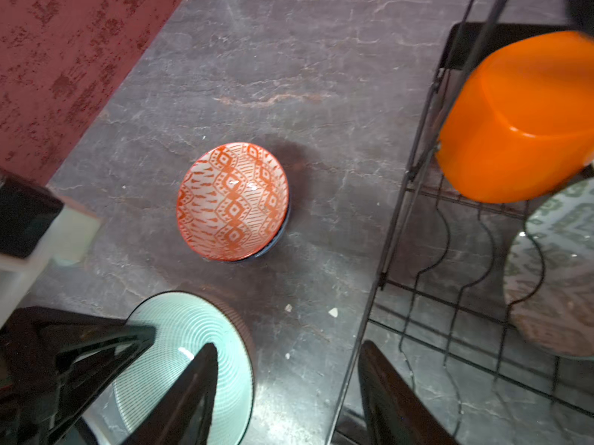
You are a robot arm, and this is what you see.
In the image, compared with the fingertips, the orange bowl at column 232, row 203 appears higher.
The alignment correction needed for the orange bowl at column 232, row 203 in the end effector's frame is 5.8 cm to the left and 3.7 cm down.
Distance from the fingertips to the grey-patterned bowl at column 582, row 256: 26.6 cm.
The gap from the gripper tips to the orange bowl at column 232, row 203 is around 22.3 cm.
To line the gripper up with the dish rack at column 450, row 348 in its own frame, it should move 15.3 cm to the right and 11.8 cm down.
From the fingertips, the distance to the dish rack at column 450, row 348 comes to 21.3 cm.
